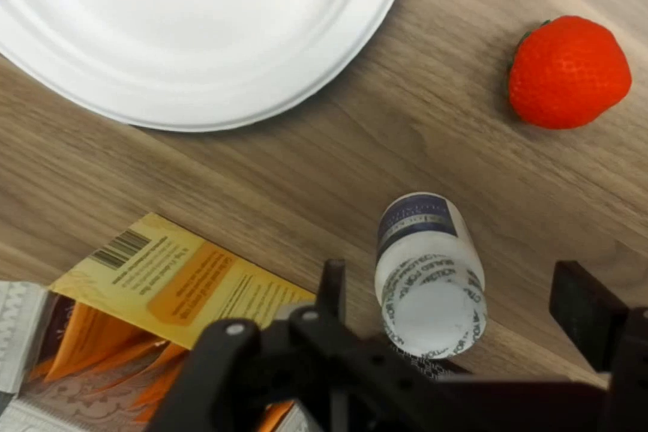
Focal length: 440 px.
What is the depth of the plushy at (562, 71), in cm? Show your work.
Physical span ≈ 4.3 cm
Opposite edges: (537, 29), (592, 121)
Span in the image = sqrt((592 - 537)^2 + (121 - 29)^2) = 107 px
Distance from the camera = focal length * physical span / span in the image = 440 * 4.3 / 107 = 17.7 cm
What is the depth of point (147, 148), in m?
0.234
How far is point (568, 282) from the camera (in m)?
0.148
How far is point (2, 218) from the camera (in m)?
0.254
